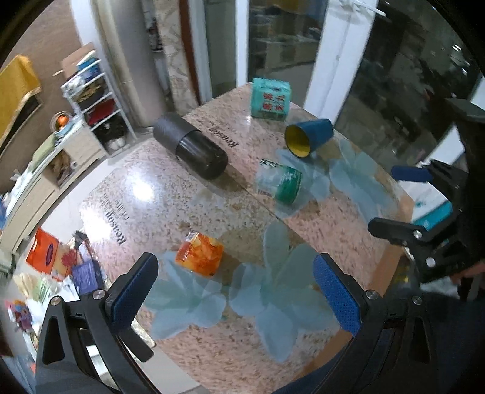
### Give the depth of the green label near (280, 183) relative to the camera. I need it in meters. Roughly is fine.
0.30 meters

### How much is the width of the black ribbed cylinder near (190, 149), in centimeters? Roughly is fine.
7 centimeters

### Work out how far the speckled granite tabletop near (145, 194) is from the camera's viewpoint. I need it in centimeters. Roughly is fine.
36 centimeters

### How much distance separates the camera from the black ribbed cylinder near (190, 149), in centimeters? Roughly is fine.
32 centimeters

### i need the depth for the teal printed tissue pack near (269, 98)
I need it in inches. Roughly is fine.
15 inches

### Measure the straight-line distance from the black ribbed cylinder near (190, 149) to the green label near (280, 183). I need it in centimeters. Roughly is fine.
17 centimeters

